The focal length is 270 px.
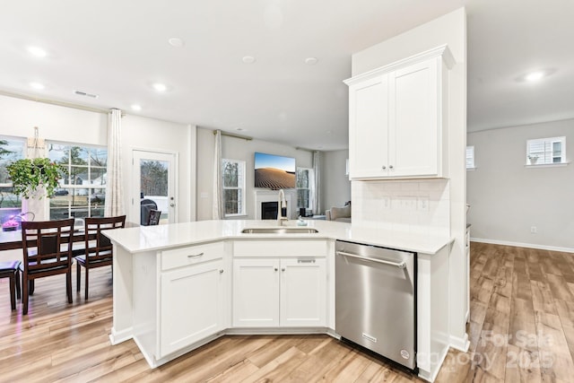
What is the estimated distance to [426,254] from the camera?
1667 mm

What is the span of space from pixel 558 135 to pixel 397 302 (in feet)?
20.0

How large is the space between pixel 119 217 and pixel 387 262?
302 cm

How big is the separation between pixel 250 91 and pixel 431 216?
2.86 meters

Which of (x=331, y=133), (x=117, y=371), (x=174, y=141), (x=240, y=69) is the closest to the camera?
(x=117, y=371)

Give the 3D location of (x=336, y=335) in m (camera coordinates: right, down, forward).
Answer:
(0.41, 1.17, 2.19)

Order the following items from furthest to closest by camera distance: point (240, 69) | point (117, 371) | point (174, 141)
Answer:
point (174, 141) > point (240, 69) > point (117, 371)

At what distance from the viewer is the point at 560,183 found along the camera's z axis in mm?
5230

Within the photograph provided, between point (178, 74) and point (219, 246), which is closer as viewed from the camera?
point (219, 246)

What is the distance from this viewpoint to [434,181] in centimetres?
221

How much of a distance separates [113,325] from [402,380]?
2.29 meters

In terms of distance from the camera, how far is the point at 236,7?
6.75 feet

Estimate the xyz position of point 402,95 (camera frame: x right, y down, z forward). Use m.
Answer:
(0.91, -0.75, 2.10)

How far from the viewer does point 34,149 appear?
155 inches

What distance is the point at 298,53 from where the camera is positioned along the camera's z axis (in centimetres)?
275

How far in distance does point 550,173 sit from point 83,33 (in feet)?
25.3

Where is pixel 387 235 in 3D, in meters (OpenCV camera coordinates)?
(0.80, 0.35, 2.12)

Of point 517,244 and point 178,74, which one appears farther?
point 517,244

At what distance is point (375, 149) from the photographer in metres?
2.26

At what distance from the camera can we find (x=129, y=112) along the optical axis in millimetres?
4723

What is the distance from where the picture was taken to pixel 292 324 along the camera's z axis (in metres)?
2.19

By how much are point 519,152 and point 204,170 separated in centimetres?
680
